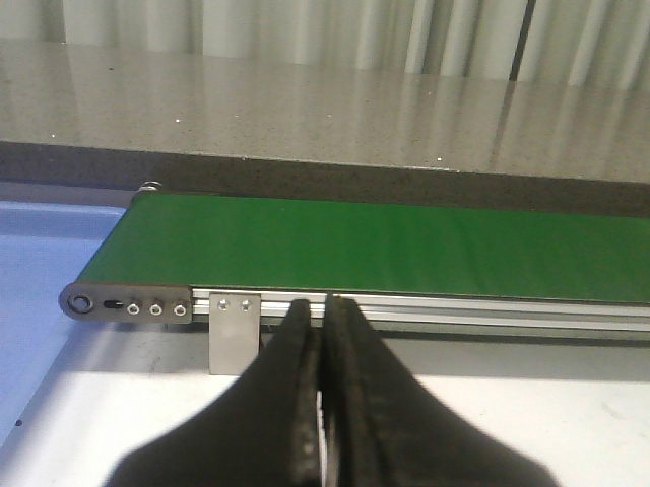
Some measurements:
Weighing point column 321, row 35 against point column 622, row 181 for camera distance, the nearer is point column 622, row 181.
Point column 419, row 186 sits 51.9 cm from the camera.
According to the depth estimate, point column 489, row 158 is 55.8 cm from the camera.
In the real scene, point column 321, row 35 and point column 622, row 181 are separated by 71.2 cm, point to point.
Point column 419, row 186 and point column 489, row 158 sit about 9.9 cm from each other.
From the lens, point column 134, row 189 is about 50.6 cm away.
